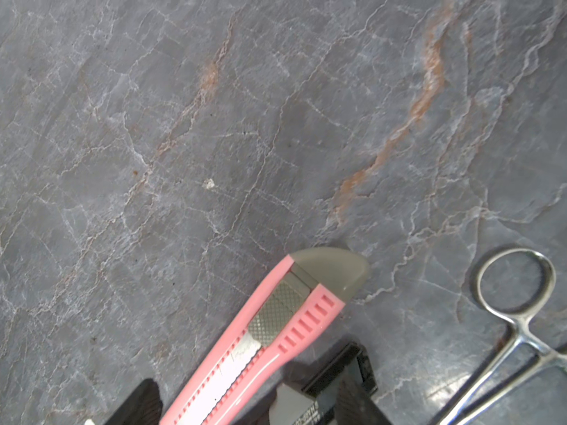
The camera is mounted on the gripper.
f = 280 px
- Cam view up-or-down from the gripper's centerline for the pink plastic art knife at (301, 296): Up
- the pink plastic art knife at (301, 296) lateral offset from jaws: Right: 2.6 cm
- the pink plastic art knife at (301, 296) depth estimate: 12.6 cm
